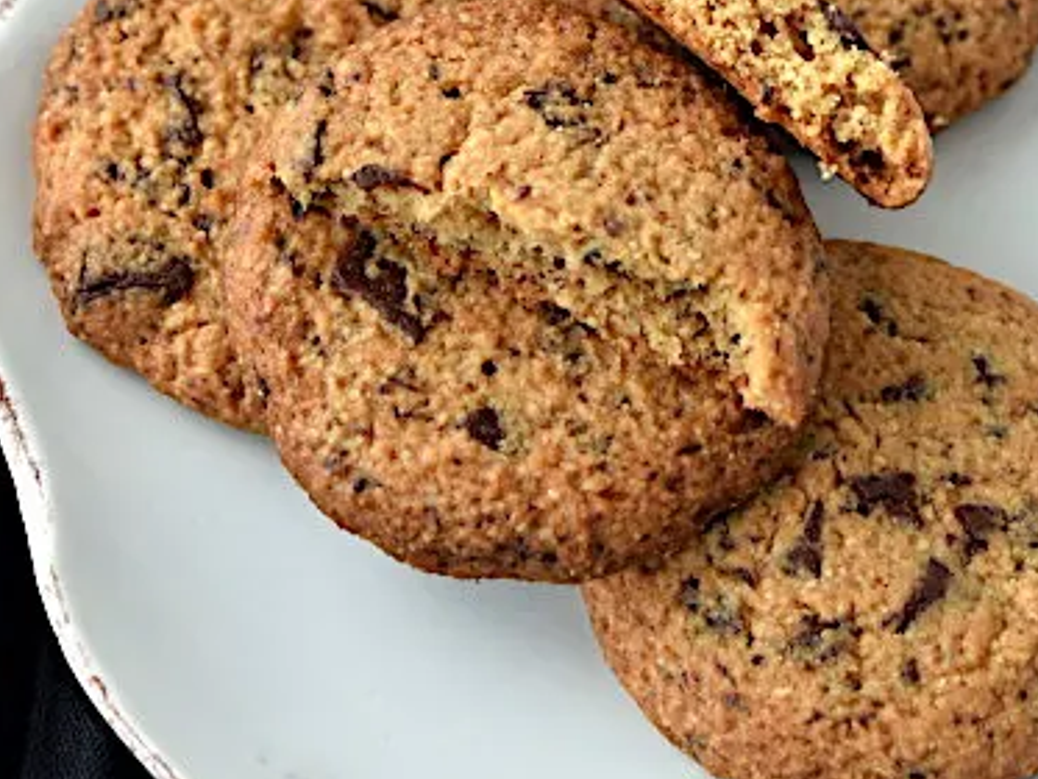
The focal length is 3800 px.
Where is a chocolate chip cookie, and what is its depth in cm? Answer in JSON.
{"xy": [471, 402], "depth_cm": 48.4}
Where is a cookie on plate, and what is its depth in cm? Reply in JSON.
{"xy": [911, 560], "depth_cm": 48.7}
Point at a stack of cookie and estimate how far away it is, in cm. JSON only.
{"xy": [655, 229], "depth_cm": 48.3}
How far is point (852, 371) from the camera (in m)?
0.500
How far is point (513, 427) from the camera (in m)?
0.482
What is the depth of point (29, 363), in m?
0.515
